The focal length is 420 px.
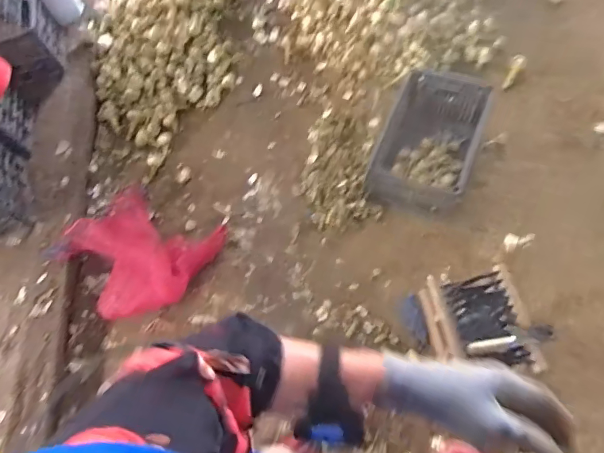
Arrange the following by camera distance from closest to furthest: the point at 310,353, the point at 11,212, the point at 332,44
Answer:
the point at 310,353, the point at 11,212, the point at 332,44

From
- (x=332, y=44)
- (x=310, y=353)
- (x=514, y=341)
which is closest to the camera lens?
(x=310, y=353)

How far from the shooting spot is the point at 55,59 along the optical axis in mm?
1616

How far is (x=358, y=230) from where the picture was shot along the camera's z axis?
4.827ft

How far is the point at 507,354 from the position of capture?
1.16m

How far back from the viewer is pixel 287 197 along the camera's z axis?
4.974 feet

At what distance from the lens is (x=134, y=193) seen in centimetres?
155.9

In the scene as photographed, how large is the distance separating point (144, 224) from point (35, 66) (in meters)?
0.81

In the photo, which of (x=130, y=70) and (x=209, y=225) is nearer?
(x=209, y=225)

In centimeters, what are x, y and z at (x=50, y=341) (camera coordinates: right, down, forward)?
(-75.3, 34.3, 127.7)

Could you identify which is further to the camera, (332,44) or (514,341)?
(332,44)

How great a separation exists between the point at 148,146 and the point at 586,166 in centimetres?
165.4

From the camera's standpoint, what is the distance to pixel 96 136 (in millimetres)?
1648

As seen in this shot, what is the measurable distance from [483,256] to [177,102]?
1.31 m

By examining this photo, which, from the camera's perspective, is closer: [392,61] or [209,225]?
[209,225]

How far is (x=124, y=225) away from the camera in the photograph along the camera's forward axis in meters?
1.47

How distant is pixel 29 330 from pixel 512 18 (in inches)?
87.03

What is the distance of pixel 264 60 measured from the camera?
178.7cm

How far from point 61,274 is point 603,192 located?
1.87 metres

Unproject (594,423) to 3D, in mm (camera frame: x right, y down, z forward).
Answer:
(812, 544, 1200)

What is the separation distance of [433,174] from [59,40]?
5.259ft

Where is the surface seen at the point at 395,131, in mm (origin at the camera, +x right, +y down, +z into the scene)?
(348, -356, 1540)

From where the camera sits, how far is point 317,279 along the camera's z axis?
1.42 meters
